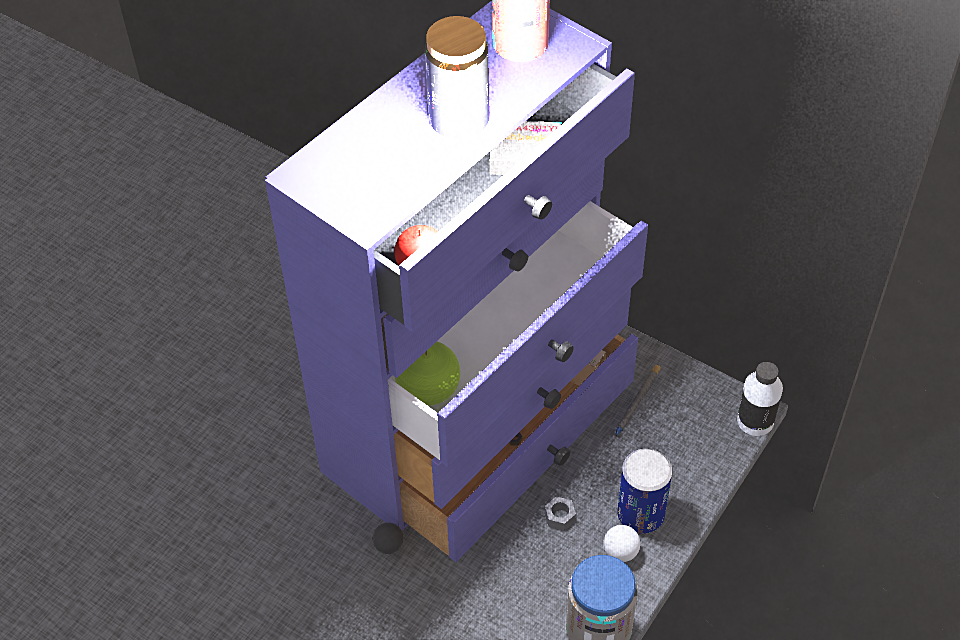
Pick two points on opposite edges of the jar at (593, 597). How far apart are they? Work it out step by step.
Physical span ≈ 8.5 cm
Opposite edges: (568, 597), (636, 597)
Span in pixels = 636 - 568 = 68 px
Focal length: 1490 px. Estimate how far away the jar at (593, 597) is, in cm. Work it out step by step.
Distance from the camera = focal length * physical span / span in pixels = 1490 * 8.5 / 68 = 186.2 cm
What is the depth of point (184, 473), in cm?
212.0
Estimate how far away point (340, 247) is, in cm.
161.3
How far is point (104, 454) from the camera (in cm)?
214.2
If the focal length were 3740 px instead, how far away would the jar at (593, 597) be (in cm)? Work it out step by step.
Distance from the camera = focal length * physical span / span in pixels = 3740 * 8.5 / 68 = 467.5 cm
